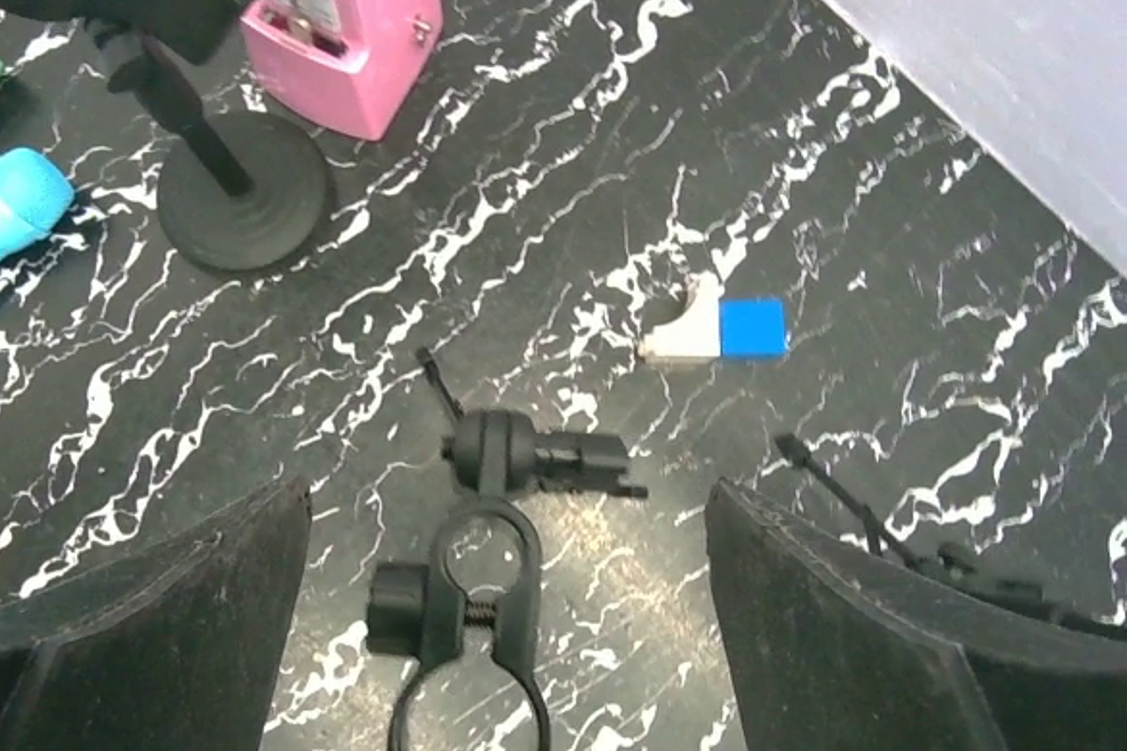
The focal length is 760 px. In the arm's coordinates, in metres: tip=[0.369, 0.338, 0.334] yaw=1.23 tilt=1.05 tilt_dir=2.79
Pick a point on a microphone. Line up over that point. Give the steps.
Microphone: at (12, 203)
Spot straight below the gripper: (504, 495)
Error right in the image ~ -0.282 m
Error up in the image ~ 0.181 m
Image right, in the arm's axes = (cos(yaw), sin(yaw)) = (cos(1.23), sin(1.23)) = (0.334, 0.942)
Image up, in the arm's axes = (-sin(yaw), cos(yaw)) = (-0.942, 0.334)
Move = error right * image right + error up * image up = -0.282 * (0.334, 0.942) + 0.181 * (-0.942, 0.334) = (-0.265, -0.205) m
New position = tip + move = (0.369, 0.338) + (-0.265, -0.205) = (0.104, 0.133) m
Distance to move = sqrt((-0.265)**2 + (-0.205)**2) = 0.335 m
Lined up already (within 0.02 m)? 0.335 >= 0.02, so no
